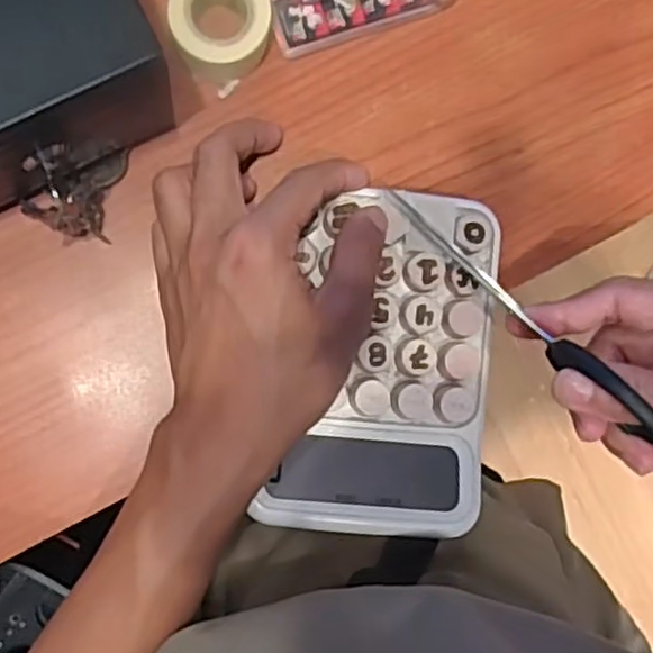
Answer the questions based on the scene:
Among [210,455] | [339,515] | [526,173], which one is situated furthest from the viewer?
[526,173]

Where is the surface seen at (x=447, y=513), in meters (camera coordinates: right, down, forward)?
(0.054, 0.084, 0.343)

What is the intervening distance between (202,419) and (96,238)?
0.364 ft

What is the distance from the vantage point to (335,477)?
340 mm

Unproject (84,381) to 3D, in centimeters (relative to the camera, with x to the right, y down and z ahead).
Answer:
(-11.3, 2.6, 34.5)

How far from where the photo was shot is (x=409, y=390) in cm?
34.4

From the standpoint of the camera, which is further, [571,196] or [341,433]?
[571,196]

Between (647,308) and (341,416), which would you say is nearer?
(647,308)

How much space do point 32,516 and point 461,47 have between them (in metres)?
0.302

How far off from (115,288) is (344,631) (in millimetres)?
183

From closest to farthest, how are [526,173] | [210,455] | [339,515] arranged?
[210,455]
[339,515]
[526,173]

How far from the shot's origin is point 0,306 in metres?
0.341

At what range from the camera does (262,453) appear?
29.3 centimetres

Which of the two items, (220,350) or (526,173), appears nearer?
(220,350)

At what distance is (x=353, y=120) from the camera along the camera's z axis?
14.62 inches

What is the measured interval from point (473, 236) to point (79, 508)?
0.220 meters

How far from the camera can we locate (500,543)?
16.20 inches

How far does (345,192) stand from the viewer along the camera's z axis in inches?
13.54

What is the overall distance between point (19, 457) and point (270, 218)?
165 millimetres

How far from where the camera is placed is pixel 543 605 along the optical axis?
363mm

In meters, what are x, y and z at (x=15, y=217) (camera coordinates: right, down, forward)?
(-0.144, -0.050, 0.343)

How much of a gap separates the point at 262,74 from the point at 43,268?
0.137 metres

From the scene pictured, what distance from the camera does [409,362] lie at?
34.3 cm
